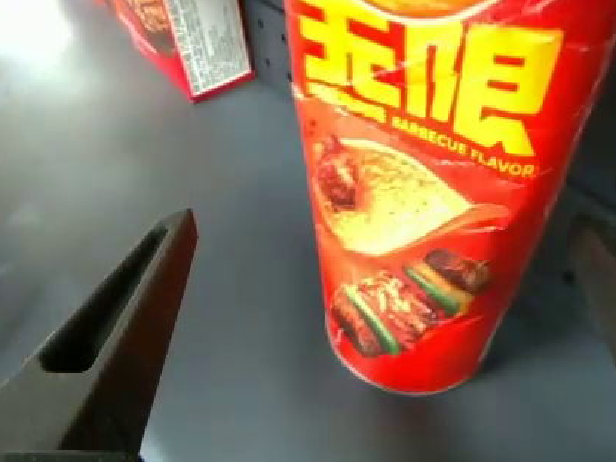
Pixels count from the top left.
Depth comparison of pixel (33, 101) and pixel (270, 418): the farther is pixel (33, 101).
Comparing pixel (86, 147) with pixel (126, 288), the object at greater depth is pixel (86, 147).
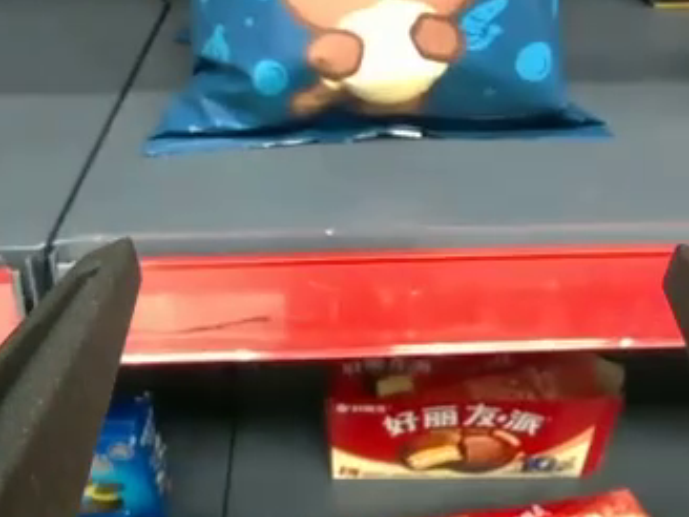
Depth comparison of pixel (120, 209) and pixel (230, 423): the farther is pixel (230, 423).
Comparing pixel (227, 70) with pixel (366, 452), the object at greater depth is pixel (366, 452).
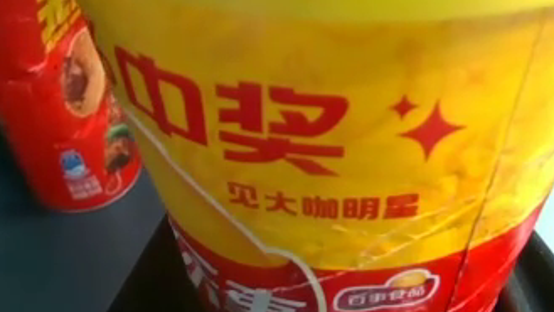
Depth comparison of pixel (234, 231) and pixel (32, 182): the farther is pixel (32, 182).
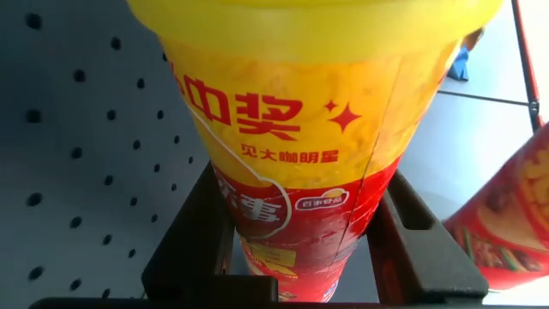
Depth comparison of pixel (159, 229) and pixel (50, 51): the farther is pixel (159, 229).
